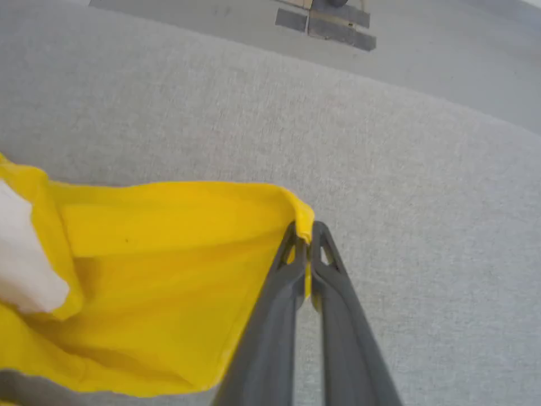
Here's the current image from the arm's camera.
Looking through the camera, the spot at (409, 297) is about 7 in away.
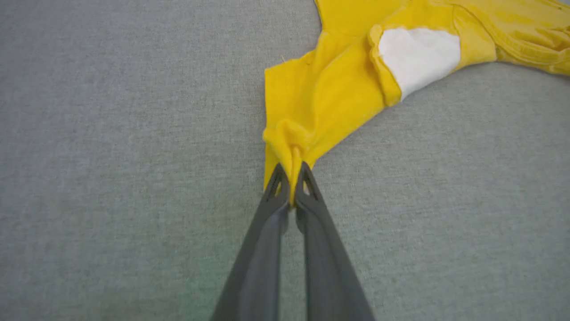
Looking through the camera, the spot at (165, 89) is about 6 in away.
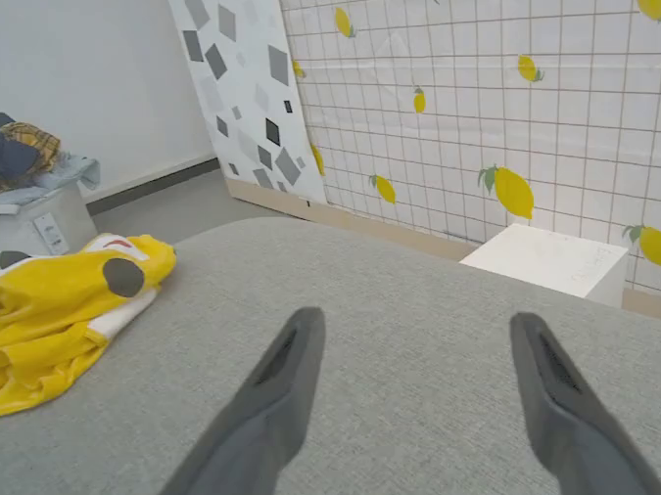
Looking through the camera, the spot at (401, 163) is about 42 in away.
